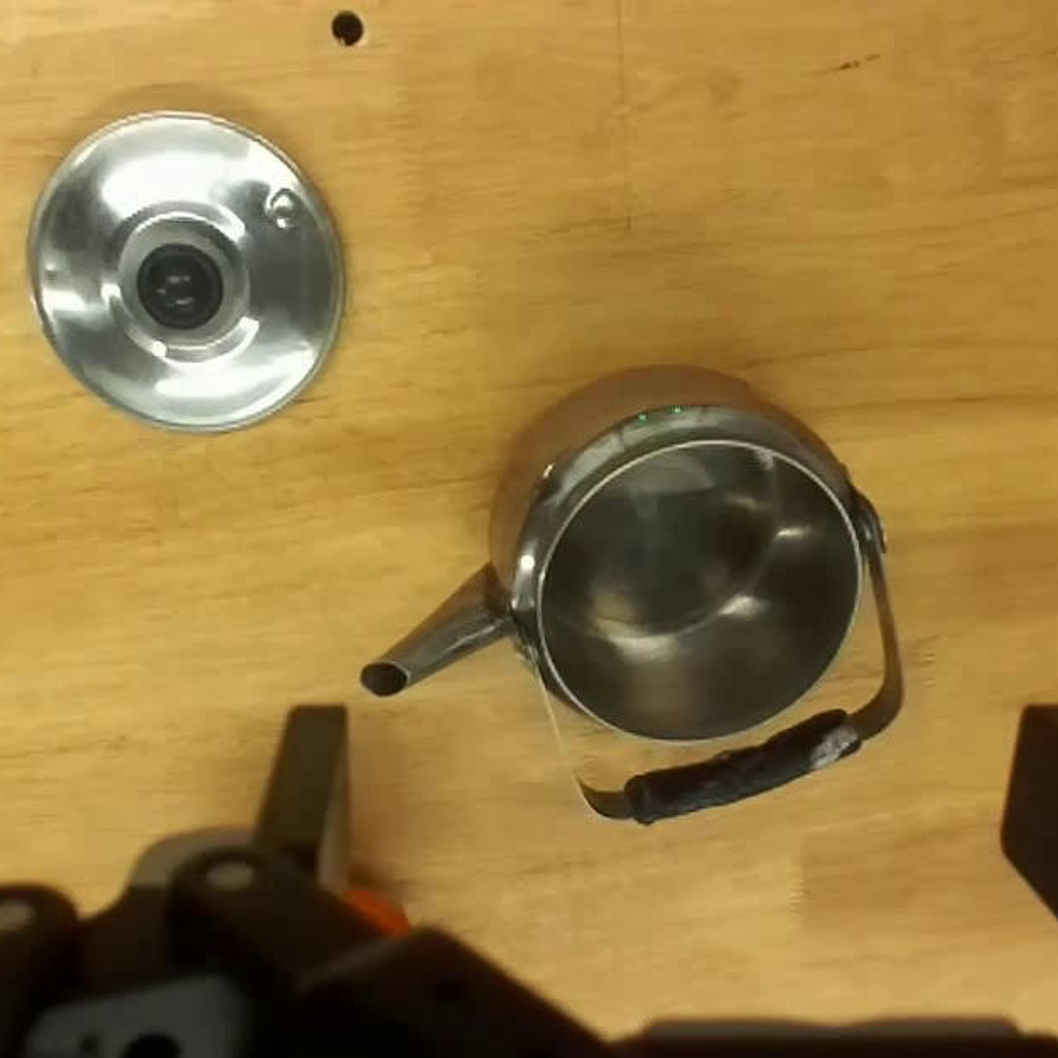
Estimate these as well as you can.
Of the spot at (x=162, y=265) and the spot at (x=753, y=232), the spot at (x=162, y=265) is higher.
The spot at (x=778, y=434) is 2.6 inches above the table.
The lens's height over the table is 15.9 inches.
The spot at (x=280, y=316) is 0.6 inches above the table.
